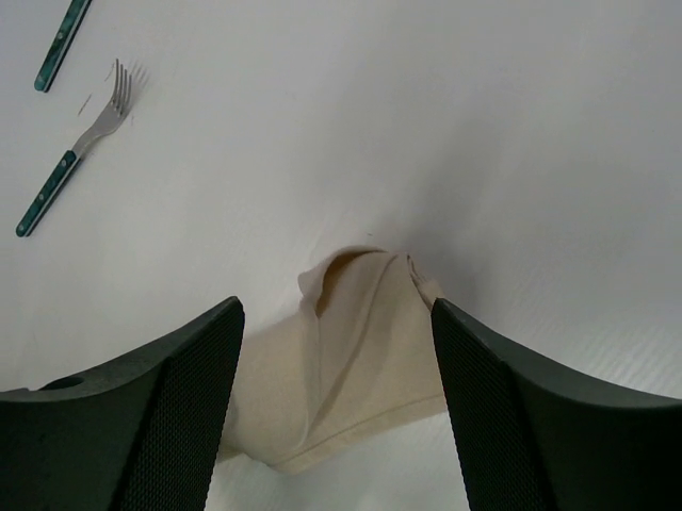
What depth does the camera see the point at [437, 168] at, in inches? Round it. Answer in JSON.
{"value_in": 10}
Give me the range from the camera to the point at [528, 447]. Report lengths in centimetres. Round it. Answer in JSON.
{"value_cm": 7}
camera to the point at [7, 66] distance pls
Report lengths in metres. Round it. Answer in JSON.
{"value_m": 0.40}
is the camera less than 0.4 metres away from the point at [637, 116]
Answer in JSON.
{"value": true}
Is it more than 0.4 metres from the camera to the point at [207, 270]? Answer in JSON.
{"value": false}
